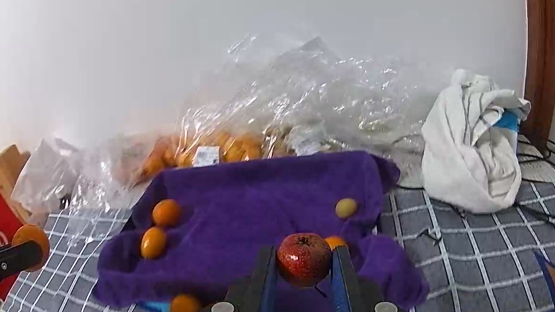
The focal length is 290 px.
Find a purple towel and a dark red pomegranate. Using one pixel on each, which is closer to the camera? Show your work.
Purple towel: pixel (241, 207), depth ≈ 38.5 cm
Dark red pomegranate: pixel (304, 256), depth ≈ 11.1 cm
Depths: 11.1 < 38.5
Answer: dark red pomegranate
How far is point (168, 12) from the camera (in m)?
0.437
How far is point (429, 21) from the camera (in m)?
0.423
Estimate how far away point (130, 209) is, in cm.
42.2
